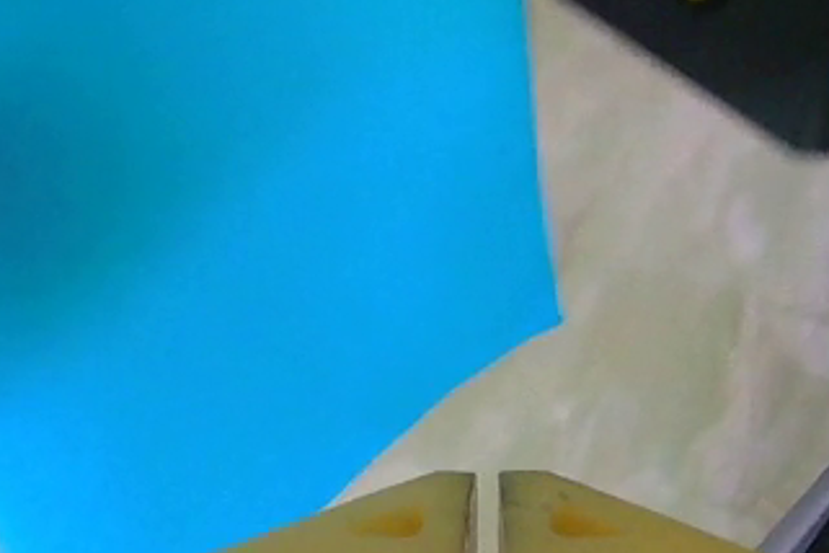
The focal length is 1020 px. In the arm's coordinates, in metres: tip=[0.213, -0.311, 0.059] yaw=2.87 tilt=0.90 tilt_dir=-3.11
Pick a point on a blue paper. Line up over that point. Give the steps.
Blue paper: pixel (161, 89)
Where the gripper would land: (189, 309)
Offset right in the image: about -0.002 m
Offset up in the image: about 0.029 m
Image right, in the arm's axes = (cos(yaw), sin(yaw)) = (cos(2.87), sin(2.87)) = (-0.963, 0.268)
Image up, in the arm's axes = (-sin(yaw), cos(yaw)) = (-0.268, -0.963)
Move = offset right * image right + offset up * image up = -0.002 * (-0.963, 0.268) + 0.029 * (-0.268, -0.963) = (-0.006, -0.028) m
Goal = tip + move = (0.213, -0.311) + (-0.006, -0.028) = (0.207, -0.339) m
Length of the move = sqrt((-0.006)^2 + (-0.028)^2) = 0.029 m
Lined up before moving (within 0.02 m)? 0.029 >= 0.02, so no
